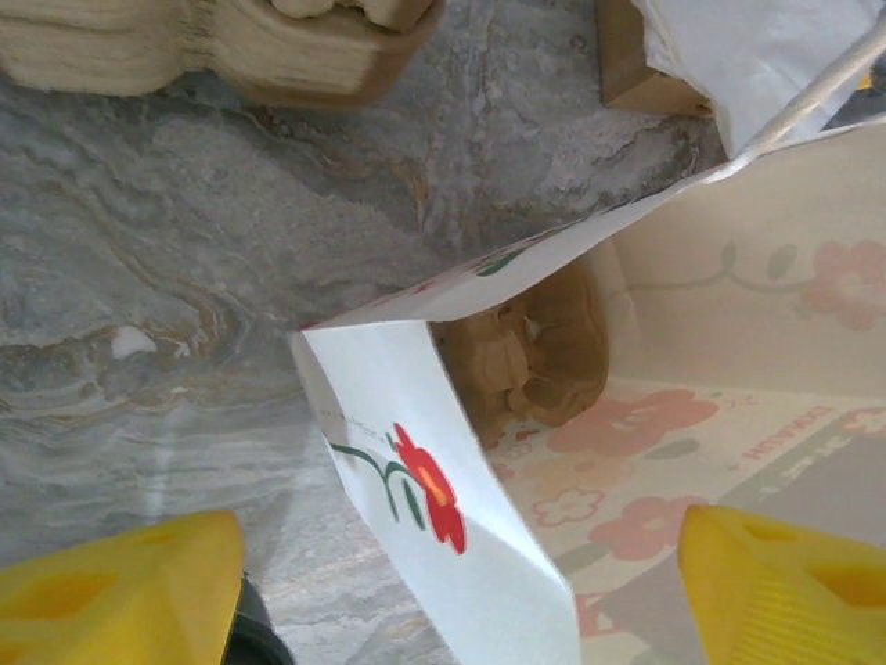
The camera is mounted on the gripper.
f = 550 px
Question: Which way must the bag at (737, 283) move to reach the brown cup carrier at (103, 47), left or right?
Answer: left

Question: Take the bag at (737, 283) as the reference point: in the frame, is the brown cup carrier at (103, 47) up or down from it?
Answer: up

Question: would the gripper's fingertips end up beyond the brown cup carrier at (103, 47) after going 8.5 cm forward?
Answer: no

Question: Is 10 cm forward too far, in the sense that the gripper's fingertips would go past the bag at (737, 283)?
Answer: no

